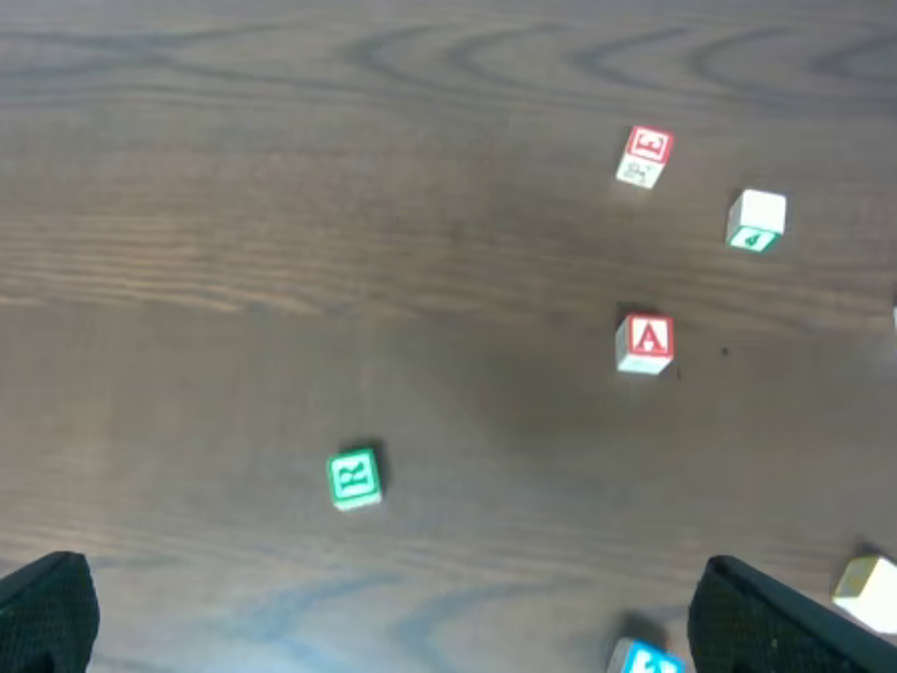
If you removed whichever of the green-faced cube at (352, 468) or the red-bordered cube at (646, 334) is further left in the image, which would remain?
the red-bordered cube

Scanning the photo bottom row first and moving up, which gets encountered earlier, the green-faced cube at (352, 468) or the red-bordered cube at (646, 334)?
the green-faced cube

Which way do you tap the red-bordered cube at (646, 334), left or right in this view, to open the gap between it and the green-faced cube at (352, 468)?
right

